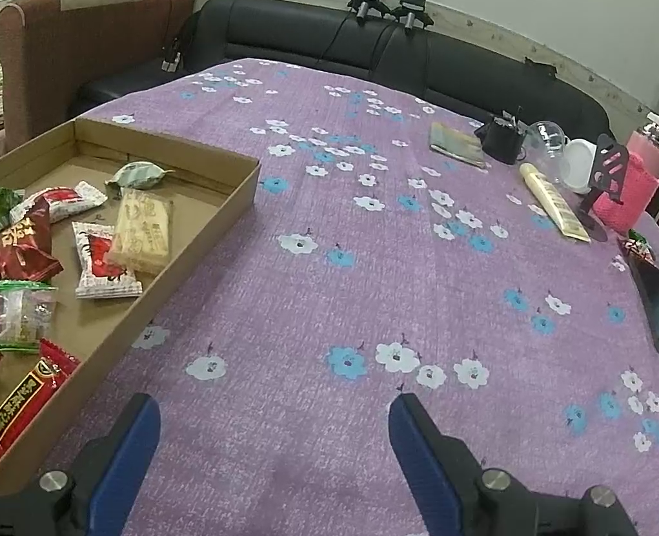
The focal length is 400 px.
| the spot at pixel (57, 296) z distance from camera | 19.0cm |
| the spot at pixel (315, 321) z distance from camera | 22.9cm |
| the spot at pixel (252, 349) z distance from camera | 20.3cm |
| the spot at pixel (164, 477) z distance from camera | 13.9cm |
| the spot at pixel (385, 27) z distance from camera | 129.9cm |
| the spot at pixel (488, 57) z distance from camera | 130.1cm |
